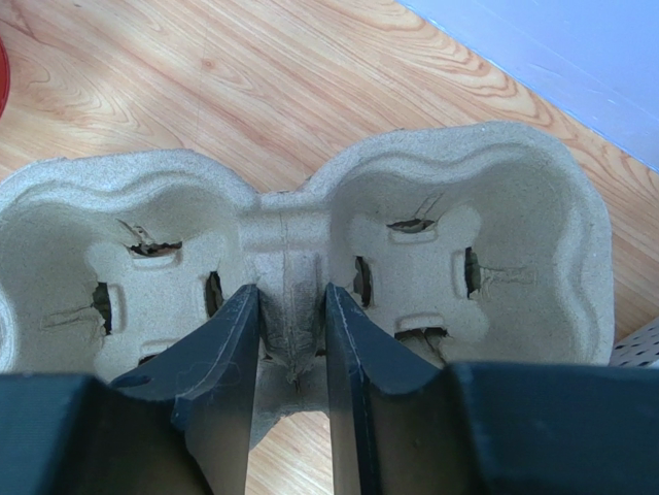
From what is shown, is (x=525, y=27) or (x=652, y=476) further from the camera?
(x=525, y=27)

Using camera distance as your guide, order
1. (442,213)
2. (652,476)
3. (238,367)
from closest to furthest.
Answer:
(652,476), (238,367), (442,213)

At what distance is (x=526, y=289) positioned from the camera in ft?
0.559

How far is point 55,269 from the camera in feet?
0.517

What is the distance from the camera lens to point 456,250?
18.7 cm

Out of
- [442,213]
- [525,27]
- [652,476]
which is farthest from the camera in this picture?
[525,27]

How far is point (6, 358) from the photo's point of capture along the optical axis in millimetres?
143

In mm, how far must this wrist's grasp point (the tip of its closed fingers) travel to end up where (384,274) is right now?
49

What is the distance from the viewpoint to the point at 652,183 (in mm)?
297

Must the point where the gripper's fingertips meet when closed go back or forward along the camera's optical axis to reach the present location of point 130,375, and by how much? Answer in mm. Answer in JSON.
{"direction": "back", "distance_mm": 76}

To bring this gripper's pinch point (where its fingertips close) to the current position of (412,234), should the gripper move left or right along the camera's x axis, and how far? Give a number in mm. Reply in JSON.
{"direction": "right", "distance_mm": 47}

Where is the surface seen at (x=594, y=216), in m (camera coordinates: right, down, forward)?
(0.088, -0.011, 0.156)

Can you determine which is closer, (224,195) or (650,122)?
(224,195)

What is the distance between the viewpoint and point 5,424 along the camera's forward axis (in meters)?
0.030

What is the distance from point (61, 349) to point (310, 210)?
0.370ft

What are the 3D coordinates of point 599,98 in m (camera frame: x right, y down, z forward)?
(0.153, -0.085, 0.265)

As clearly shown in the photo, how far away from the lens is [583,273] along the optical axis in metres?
0.157

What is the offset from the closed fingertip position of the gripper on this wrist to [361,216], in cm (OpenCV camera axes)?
(2.7, -2.9, 2.7)

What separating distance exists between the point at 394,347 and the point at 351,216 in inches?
3.37

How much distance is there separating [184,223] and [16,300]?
6.4 centimetres

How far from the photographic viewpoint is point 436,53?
0.912ft

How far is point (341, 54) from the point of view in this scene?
26.8 centimetres

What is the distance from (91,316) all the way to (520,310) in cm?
17.0

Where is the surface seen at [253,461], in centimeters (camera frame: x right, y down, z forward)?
(-4.3, 12.2, 25.0)

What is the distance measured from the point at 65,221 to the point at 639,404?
0.165 meters

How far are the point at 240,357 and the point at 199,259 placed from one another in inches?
3.37

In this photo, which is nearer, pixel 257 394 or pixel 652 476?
pixel 652 476
